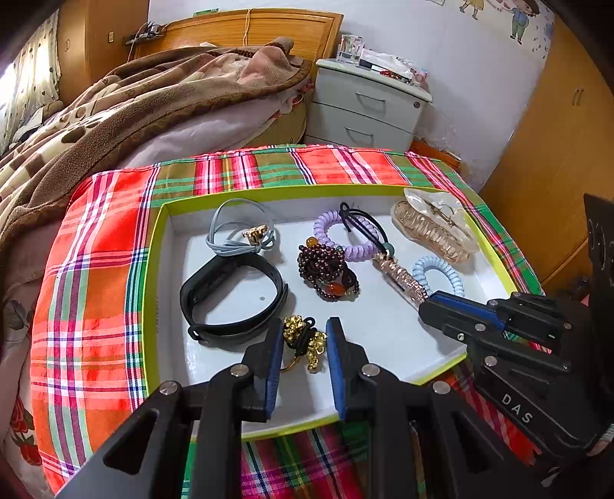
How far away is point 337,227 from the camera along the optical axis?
197 mm

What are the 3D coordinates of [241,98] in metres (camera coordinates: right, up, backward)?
(-0.134, 0.359, -0.407)

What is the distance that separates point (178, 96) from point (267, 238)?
0.44m

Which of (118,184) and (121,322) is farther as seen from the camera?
(118,184)

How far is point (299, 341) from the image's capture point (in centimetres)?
12.4

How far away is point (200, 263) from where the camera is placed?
157mm

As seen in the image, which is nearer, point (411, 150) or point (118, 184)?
point (118, 184)

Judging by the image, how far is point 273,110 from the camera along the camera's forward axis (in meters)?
0.54

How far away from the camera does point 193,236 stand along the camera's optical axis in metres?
0.17

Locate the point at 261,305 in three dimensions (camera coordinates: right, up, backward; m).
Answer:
(-0.026, -0.026, -0.146)

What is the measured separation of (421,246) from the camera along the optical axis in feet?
0.67

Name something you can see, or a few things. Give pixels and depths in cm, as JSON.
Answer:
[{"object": "grey nightstand", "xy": [368, 104], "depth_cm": 64.4}]

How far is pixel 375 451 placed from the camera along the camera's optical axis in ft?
0.15

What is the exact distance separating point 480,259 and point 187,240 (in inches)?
10.69

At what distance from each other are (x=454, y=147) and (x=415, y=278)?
1261 mm

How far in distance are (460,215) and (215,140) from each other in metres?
0.44

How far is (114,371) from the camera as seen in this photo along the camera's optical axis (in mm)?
100

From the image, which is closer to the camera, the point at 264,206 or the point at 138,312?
the point at 138,312
